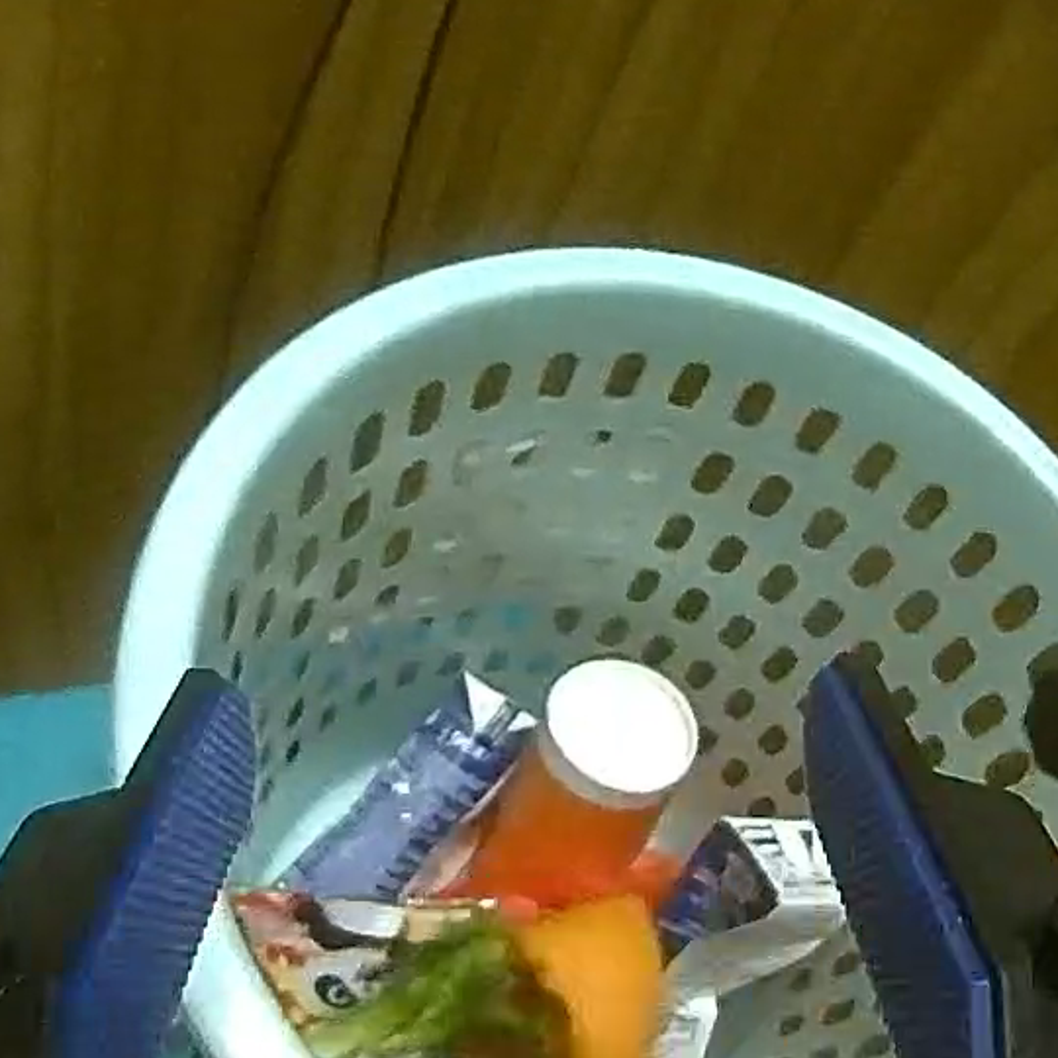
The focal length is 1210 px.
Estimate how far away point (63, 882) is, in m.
0.080
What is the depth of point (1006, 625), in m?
0.334
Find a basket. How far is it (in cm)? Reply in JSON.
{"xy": [528, 465], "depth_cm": 36.0}
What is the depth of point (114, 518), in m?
0.617
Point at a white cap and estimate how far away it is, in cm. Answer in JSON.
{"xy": [614, 721], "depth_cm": 39.3}
